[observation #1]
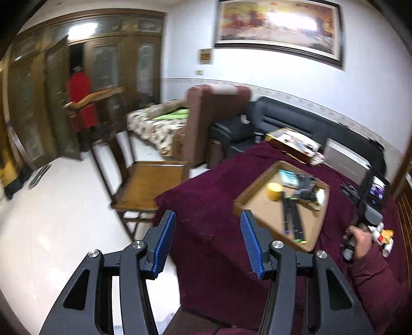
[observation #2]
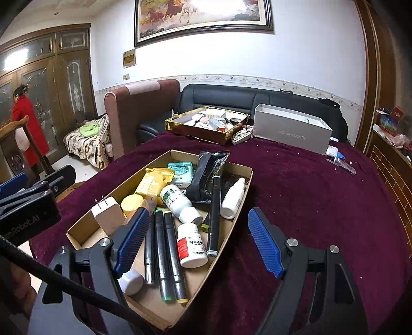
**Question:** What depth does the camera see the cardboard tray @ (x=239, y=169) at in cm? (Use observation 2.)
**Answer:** 30.7 cm.

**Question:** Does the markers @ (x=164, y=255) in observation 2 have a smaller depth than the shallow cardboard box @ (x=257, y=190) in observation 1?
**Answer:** Yep.

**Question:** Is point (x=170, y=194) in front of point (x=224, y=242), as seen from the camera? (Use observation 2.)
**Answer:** Nope.

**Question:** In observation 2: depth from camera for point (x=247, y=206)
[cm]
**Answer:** 26.9 cm.

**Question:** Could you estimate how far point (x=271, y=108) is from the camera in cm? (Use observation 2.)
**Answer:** 58.7 cm.

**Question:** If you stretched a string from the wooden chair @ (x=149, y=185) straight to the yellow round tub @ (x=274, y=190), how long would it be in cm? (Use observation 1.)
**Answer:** 62.6 cm.

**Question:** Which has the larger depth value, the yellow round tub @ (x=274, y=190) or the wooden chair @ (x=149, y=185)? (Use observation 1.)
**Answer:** The wooden chair.

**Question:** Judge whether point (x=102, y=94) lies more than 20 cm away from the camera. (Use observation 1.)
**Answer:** Yep.

